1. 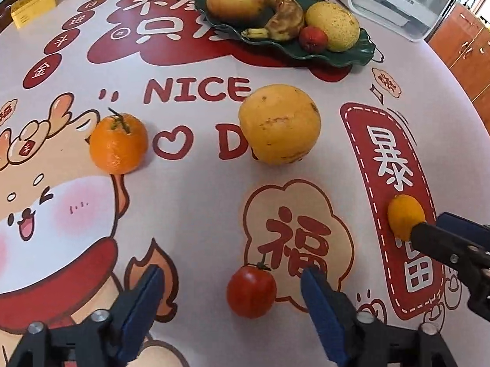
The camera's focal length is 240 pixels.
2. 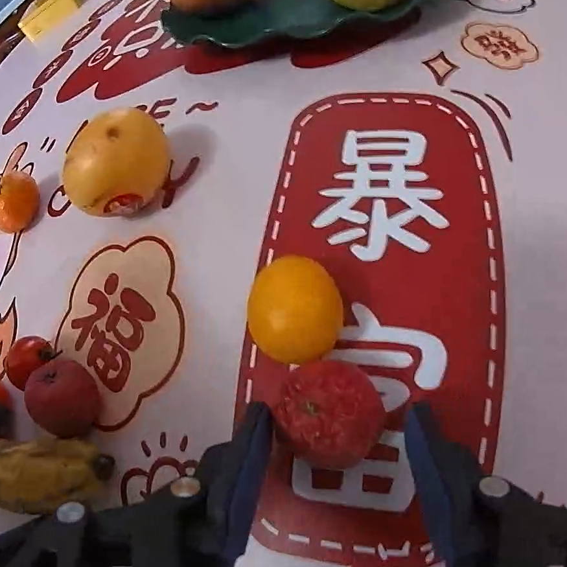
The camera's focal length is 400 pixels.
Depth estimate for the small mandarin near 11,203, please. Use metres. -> 0.174 m
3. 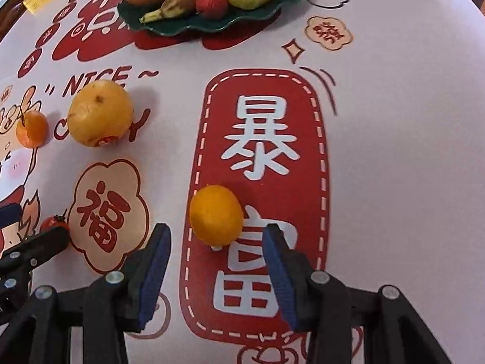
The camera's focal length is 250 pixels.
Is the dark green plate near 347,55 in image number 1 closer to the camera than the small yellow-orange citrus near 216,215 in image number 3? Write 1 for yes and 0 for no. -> 0
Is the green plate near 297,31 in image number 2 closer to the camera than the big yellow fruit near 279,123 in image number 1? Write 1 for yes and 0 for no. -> 0
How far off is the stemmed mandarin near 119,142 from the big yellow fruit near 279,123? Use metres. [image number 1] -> 0.092 m
